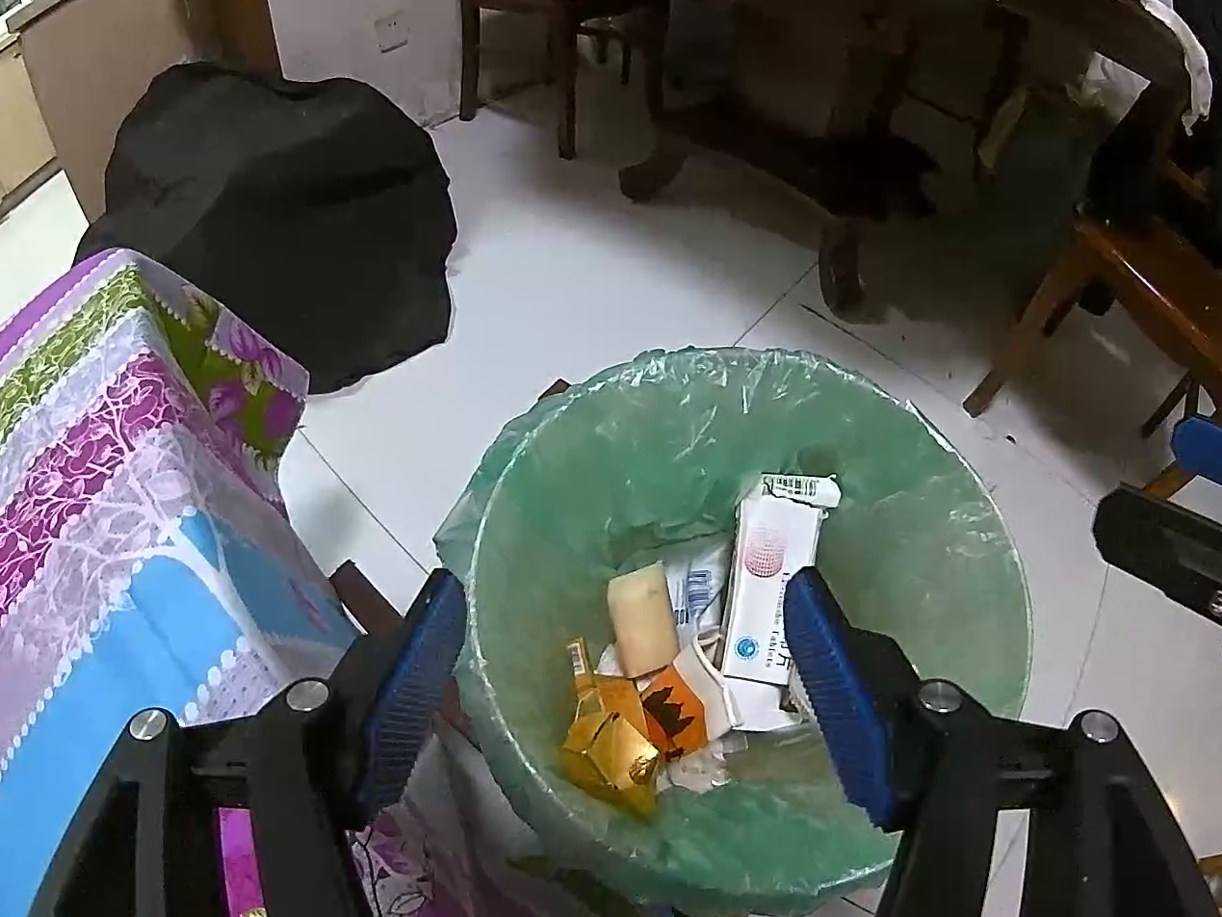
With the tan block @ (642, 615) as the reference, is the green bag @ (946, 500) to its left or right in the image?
Right.
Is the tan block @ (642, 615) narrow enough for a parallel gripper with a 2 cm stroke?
Nope.
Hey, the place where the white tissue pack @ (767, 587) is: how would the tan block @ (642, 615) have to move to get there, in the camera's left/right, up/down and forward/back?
6.6 cm to the right; 1.2 cm up; 0.7 cm forward.
